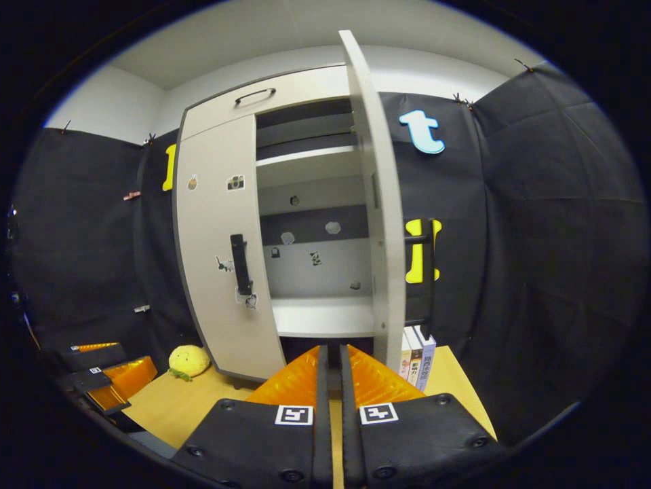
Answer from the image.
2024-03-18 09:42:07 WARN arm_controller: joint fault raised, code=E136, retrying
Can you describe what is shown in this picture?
A fisheye view shows a black and orange gripper in front of a light-coloured cabinet with an open door, with black cloth hung on the walls, a yellow plush-looking object and a few books nearby.
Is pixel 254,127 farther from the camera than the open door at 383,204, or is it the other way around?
Pixel 254,127.
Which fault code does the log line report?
The log line reports fault code E136.
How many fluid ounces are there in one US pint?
There are 16 US fluid ounces in one US pint.
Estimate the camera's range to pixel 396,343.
Approx. 171 mm.
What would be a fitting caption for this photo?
A robot gripper faces a pale cabinet with one door standing open.
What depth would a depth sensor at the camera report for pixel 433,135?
Approx. 800 mm.
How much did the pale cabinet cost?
Can't tell from the photo.
